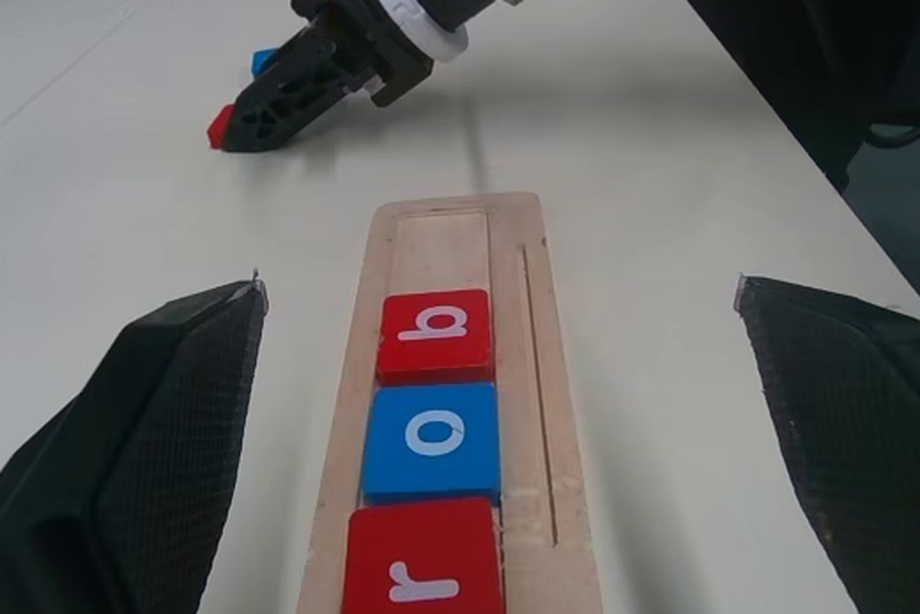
Would a 0.65 inches slot accommodate the blue block seen at <434, 432> widthwise?
A. Yes
B. No

B

What's the distance to the blue block seen at <434, 432> from the camera position?
A. 3 inches
B. 6 inches
C. 28 inches
D. 13 inches

B

what depth is the pale wooden tray at
A. 15 inches
B. 42 inches
C. 9 inches
D. 25 inches

C

